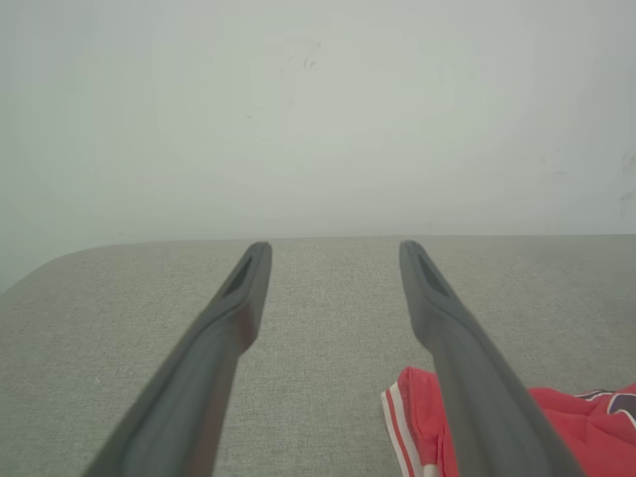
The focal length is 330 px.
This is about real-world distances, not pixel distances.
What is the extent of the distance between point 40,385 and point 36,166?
0.52 metres

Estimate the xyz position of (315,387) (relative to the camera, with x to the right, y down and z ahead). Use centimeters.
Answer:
(-0.2, 12.2, 27.2)

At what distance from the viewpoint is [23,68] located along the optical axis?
543mm

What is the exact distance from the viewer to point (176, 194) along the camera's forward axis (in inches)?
25.94

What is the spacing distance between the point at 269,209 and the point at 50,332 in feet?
1.33

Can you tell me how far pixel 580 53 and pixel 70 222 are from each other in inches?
41.43

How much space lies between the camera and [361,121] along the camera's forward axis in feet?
1.97

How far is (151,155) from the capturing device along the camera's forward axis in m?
0.62

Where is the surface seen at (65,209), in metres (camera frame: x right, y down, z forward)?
(-0.495, -0.057, 0.669)

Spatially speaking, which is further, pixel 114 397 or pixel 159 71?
pixel 159 71

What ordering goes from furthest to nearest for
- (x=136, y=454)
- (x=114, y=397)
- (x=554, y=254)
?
1. (x=554, y=254)
2. (x=114, y=397)
3. (x=136, y=454)

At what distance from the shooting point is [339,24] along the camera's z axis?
0.52 metres

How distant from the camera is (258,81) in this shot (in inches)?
22.10

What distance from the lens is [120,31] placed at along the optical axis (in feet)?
1.71

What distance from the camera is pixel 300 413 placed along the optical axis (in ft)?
0.83

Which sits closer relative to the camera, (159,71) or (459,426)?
(459,426)

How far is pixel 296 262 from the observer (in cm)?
45.0

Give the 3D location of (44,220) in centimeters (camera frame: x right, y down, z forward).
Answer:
(-54.6, -3.7, 67.8)

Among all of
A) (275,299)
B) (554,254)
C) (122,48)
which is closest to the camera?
(275,299)

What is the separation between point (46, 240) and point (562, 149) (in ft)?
3.61

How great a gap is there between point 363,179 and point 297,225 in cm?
16.9

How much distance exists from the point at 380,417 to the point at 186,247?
1.232 ft

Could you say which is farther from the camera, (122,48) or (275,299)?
(122,48)
